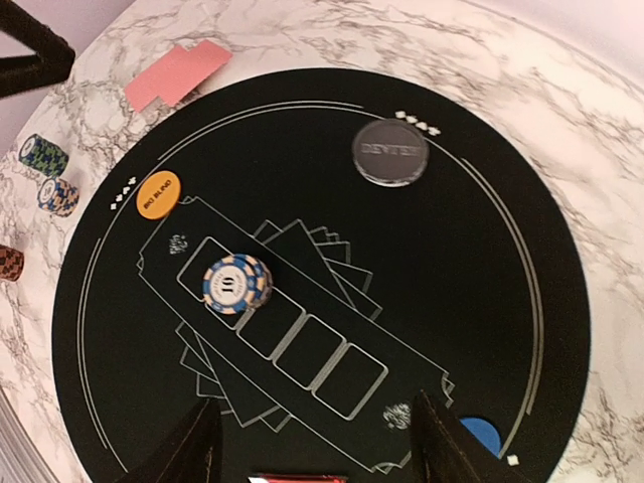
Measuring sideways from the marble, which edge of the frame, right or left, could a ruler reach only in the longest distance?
left
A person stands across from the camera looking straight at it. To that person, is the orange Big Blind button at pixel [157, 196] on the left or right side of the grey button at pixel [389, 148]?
right
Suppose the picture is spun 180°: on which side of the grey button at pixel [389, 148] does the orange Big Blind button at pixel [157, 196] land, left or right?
right
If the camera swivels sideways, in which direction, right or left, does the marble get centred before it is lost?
right
